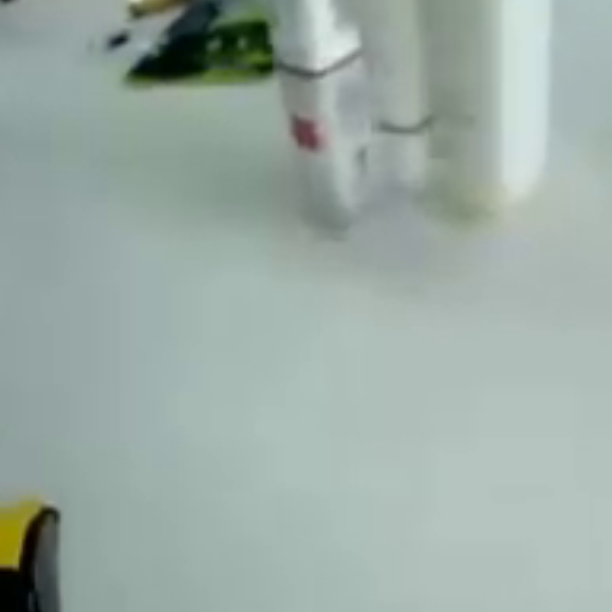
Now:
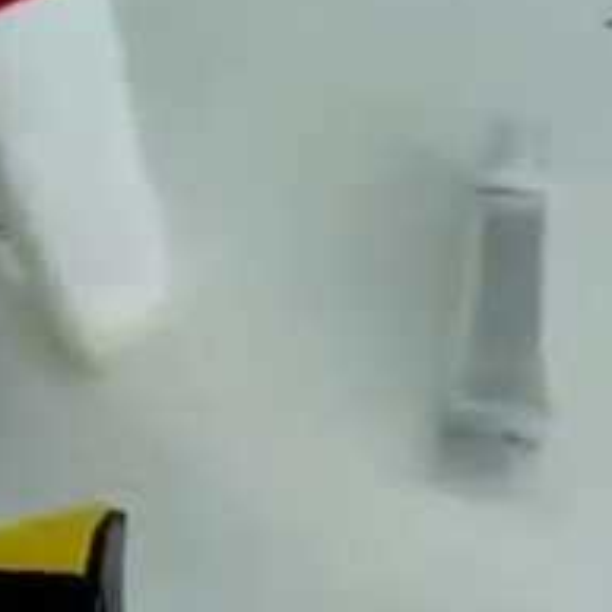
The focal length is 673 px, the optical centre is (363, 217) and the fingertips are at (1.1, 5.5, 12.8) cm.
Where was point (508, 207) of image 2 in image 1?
out of view
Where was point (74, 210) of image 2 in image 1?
[512, 111]
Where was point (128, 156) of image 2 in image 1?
[544, 70]
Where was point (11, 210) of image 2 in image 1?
[482, 99]
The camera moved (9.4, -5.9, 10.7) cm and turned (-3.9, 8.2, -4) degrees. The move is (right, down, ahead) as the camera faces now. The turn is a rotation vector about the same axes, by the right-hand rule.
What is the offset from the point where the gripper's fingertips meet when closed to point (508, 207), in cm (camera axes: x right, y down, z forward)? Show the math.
In image 1: out of view, so can't triangulate
Depth by eye ≈ 20.0 cm
Right of the camera = (x - centre x) × depth / focal length = (508 - 363) × 20.0 / 673 = 4.3 cm
Down from the camera = (y - centre y) × depth / focal length = (207 - 217) × 20.0 / 673 = -0.3 cm
From the fingertips = (right, down, depth) - fingertips = (4.3, -0.3, 20.0) - (1.1, 5.5, 12.8) = (3.2, -5.8, 7.2) cm
Between the fingers? no
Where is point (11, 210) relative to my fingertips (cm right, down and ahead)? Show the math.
In image 1: (482, 99)
Lens distortion: too large to triangulate
Depth by eye ≈ 14.2 cm
Right of the camera ≈ -8.2 cm
Down from the camera ≈ -0.2 cm
From the fingertips = (right, down, depth) - fingertips = (-8.2, -0.2, 14.2) - (1.1, 5.5, 12.8) = (-9.3, -5.7, 1.4) cm
Between the fingers? no
